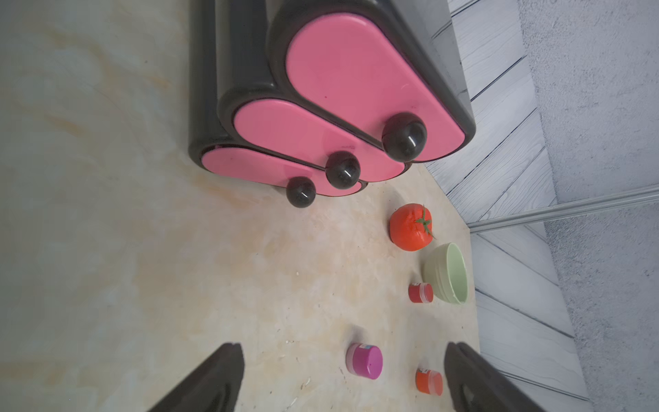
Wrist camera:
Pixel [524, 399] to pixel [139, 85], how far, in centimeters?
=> 27.6 centimetres.
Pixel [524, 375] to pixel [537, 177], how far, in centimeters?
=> 50.1 centimetres.
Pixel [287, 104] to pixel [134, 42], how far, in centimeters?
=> 16.0 centimetres.
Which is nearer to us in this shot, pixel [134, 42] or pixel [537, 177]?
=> Pixel [134, 42].
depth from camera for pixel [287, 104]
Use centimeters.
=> 13.1 centimetres.
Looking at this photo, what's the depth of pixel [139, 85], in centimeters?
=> 18.0 centimetres.
